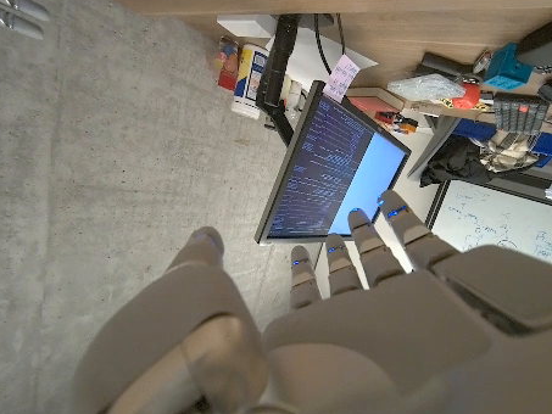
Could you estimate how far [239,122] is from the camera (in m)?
1.304

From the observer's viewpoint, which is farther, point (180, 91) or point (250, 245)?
point (250, 245)

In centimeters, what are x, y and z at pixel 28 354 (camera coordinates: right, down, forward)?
(-80.9, 45.0, 90.7)

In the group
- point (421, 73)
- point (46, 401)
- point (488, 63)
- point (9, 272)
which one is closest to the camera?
point (488, 63)

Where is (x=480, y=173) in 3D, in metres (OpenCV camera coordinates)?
(1.091, -0.161, 1.389)

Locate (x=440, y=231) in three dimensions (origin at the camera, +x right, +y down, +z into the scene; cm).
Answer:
(107.2, 15.2, 169.0)

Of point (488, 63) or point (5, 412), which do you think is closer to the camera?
point (488, 63)

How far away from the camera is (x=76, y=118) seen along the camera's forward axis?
824 millimetres

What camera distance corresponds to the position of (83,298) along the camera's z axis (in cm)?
98.7

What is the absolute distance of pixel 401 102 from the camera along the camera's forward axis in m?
1.026

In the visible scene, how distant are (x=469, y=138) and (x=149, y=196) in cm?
142.9

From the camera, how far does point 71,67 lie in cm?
78.5

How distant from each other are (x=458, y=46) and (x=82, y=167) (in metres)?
1.038

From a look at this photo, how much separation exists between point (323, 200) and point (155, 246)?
29.75 inches

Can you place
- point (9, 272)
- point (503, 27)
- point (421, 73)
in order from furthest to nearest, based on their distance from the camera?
point (9, 272) → point (421, 73) → point (503, 27)

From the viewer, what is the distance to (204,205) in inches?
50.68

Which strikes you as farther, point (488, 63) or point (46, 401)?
point (46, 401)

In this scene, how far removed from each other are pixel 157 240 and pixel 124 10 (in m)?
0.723

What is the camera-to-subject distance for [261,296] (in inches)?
77.05

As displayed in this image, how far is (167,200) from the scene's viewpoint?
1130 mm

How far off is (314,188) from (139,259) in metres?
0.797

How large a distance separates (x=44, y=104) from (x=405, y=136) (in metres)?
2.014

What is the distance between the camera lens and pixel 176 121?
1.060m
